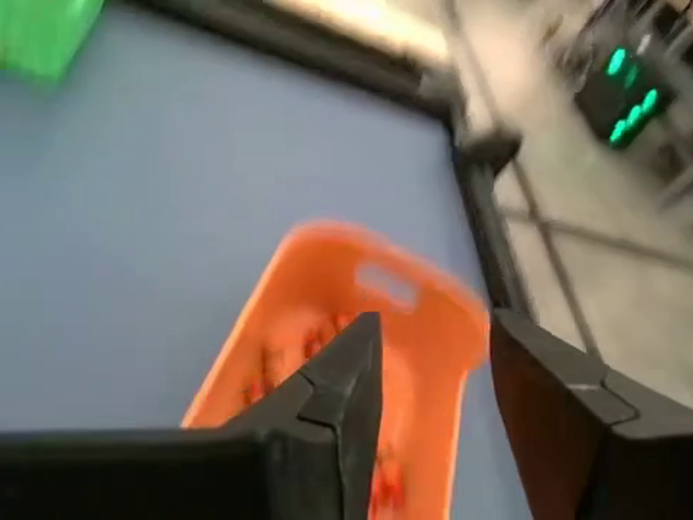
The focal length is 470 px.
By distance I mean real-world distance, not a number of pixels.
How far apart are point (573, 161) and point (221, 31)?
2.697 meters

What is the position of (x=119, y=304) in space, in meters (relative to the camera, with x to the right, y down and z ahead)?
(-0.101, 0.020, 0.220)

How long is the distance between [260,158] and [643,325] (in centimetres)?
208.2

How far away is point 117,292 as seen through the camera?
0.223 metres

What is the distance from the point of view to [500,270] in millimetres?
320

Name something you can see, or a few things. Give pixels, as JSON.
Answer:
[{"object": "orange tray", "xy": [347, 325]}]

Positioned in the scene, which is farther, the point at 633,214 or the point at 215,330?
the point at 633,214

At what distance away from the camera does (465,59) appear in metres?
2.888

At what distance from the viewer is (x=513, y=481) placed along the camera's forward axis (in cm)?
24.1

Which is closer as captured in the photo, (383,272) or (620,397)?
(620,397)

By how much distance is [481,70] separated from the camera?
287.5 cm

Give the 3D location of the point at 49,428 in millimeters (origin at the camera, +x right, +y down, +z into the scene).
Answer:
(-109, 62, 182)

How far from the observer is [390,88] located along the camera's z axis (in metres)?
0.419

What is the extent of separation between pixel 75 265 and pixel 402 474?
17.5 cm

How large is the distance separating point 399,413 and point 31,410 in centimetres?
15.2

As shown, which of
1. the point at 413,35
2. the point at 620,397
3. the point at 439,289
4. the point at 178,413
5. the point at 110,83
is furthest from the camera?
the point at 413,35

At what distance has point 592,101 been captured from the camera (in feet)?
9.968

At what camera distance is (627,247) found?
7.381ft
